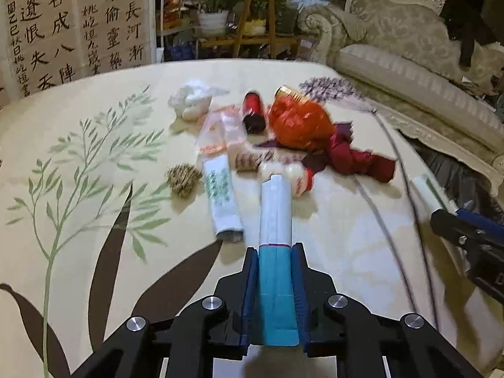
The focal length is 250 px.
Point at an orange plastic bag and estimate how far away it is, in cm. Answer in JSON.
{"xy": [299, 124], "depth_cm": 20.8}
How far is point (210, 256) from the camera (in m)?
0.149
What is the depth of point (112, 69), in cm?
75.1
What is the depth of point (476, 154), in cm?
122.5
